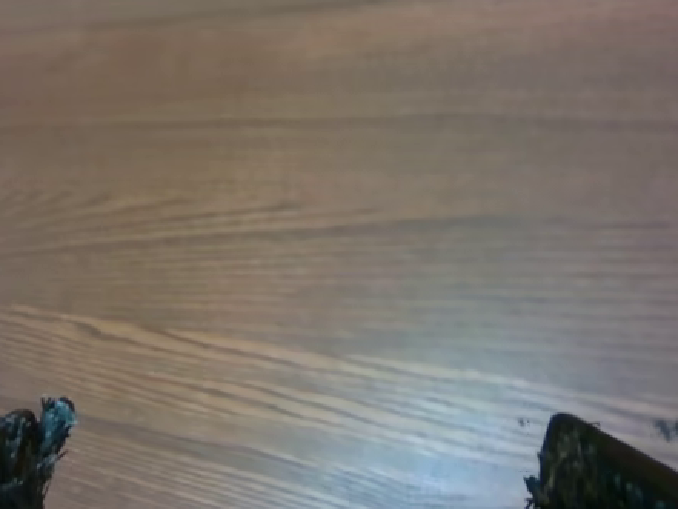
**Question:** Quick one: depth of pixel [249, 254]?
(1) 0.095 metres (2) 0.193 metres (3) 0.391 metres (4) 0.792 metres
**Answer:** (3)

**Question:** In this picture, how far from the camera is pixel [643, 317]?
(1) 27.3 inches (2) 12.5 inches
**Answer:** (2)

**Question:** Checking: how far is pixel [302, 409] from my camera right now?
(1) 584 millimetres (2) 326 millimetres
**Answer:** (2)

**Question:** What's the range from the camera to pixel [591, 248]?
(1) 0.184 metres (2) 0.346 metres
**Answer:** (2)

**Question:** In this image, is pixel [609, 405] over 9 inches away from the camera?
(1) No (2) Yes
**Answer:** (2)

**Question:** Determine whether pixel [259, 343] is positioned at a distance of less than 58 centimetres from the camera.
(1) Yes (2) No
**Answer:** (1)

